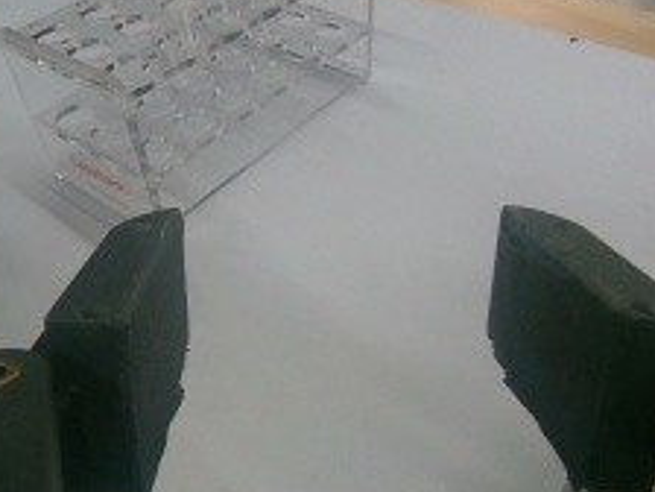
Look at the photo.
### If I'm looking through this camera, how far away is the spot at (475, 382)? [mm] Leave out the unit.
217

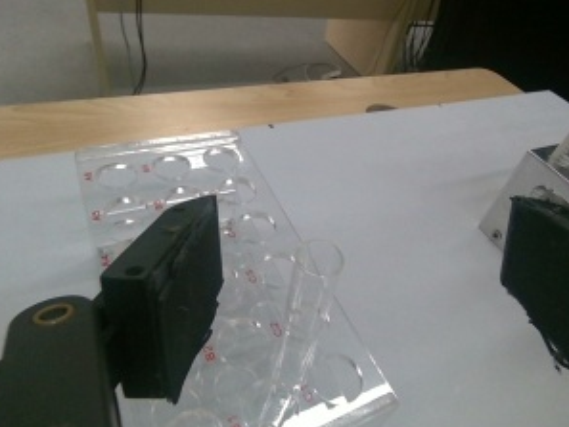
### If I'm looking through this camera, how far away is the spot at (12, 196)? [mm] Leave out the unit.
269

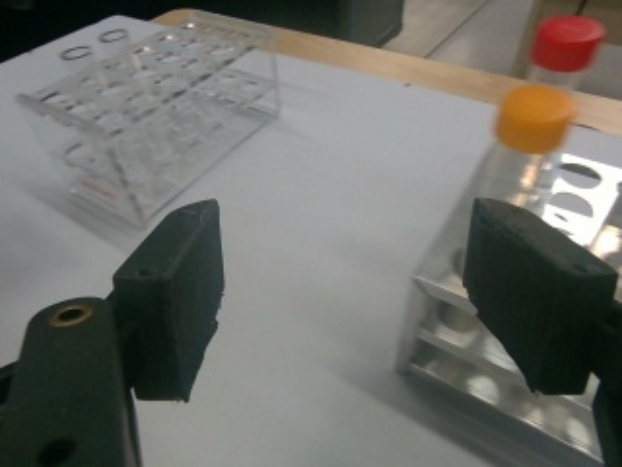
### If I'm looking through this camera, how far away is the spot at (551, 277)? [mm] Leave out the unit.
71

